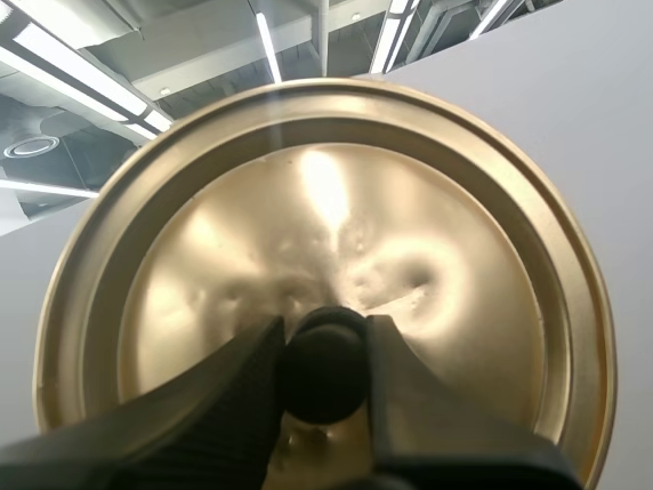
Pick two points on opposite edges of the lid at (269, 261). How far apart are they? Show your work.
Actual span ≈ 15.9 cm
Opposite edges: (71, 240), (607, 299)
Span in pixels = √((607 - 71)² + (299 - 240)²) = 539 px
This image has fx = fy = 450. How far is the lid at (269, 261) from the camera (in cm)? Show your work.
Distance = focal length × actual span / span in pixels = 450 × 15.9 / 539 = 13.3 cm
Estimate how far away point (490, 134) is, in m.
0.133
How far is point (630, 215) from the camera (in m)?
0.395
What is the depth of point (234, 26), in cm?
254.1
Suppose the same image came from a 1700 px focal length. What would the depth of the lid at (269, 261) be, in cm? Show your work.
Distance = focal length × actual span / span in pixels = 1700 × 15.9 / 539 = 50.1 cm
